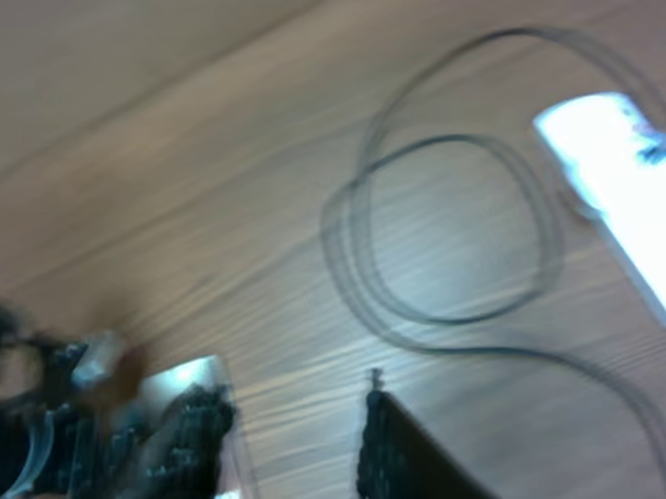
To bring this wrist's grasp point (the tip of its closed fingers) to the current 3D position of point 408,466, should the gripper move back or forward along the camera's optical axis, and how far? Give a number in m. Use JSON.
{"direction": "back", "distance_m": 0.030}

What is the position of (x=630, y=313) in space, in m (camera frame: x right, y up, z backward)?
(0.244, -0.053, -0.388)

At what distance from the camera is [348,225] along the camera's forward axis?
1.488ft

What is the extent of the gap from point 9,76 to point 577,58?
1.905ft

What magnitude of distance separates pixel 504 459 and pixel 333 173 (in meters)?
0.302

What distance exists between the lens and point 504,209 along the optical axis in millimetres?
428

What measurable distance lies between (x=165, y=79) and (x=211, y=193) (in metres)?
0.170

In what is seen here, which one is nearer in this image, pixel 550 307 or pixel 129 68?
pixel 550 307

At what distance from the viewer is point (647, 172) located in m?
0.356

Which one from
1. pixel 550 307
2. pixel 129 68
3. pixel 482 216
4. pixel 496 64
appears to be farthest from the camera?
pixel 129 68

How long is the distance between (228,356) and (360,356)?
133mm

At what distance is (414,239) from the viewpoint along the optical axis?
1.437 ft

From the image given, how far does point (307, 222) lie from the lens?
46.4cm

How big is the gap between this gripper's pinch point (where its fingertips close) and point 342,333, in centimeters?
33.8

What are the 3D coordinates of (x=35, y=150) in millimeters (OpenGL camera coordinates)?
(-390, 130, -556)

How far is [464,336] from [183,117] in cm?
39.7

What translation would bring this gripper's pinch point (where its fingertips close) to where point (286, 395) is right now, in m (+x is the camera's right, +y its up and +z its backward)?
(-0.037, -0.105, -0.331)

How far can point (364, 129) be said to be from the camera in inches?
18.73

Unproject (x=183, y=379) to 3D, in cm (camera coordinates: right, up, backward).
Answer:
(-15.2, -13.2, -44.7)

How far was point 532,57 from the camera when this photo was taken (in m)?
0.457

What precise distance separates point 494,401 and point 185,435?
37.3 cm

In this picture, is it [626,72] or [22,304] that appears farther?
[22,304]

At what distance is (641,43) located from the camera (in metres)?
0.438

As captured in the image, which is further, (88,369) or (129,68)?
(129,68)

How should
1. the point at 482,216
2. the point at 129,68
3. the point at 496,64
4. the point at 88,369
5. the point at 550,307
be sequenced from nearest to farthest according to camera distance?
the point at 88,369 < the point at 550,307 < the point at 482,216 < the point at 496,64 < the point at 129,68

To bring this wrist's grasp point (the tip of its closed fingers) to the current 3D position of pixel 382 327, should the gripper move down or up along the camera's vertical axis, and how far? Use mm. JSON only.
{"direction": "down", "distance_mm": 38}

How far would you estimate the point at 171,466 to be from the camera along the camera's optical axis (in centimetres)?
6.1
